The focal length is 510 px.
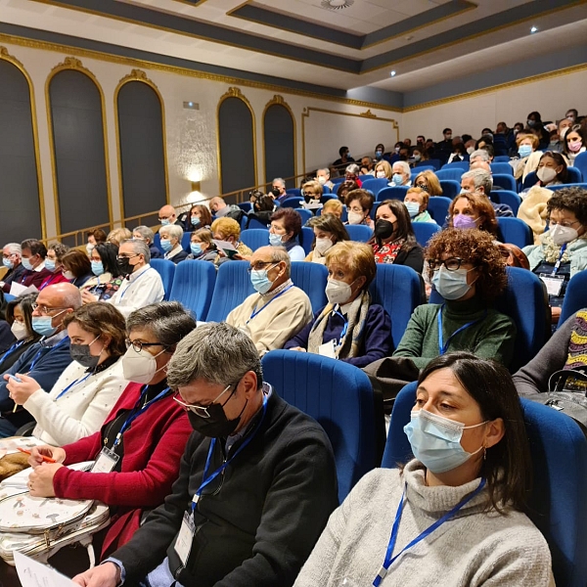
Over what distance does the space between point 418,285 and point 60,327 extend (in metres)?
1.60

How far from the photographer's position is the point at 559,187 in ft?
10.8

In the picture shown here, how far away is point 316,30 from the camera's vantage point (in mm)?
7664

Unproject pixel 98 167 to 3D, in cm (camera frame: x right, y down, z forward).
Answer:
(-293, -189, 767)

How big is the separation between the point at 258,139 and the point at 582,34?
5.72m

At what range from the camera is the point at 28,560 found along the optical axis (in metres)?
1.03

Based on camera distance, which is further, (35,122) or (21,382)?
(35,122)

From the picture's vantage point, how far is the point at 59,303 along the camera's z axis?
93.0 inches

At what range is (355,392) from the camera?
1198 mm

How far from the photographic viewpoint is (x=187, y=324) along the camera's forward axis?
1.57 meters

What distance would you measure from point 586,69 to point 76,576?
10734 mm

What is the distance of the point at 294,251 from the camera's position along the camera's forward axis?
345 centimetres

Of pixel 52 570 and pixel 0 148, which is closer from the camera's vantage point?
pixel 52 570

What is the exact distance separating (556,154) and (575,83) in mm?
7133

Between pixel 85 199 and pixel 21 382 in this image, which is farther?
pixel 85 199

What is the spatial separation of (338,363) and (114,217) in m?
7.33

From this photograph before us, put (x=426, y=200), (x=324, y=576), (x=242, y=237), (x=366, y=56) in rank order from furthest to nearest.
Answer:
(x=366, y=56) → (x=242, y=237) → (x=426, y=200) → (x=324, y=576)

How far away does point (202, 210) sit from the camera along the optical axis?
5383 millimetres

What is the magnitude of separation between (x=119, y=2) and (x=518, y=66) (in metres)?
7.54

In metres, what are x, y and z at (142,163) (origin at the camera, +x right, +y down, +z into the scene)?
(-2.41, -2.07, 8.13)

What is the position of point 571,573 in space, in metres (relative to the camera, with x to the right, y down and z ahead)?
(0.44, 0.44, 0.80)

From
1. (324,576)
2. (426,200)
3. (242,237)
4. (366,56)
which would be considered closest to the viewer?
(324,576)

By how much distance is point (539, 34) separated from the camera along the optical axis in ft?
27.1
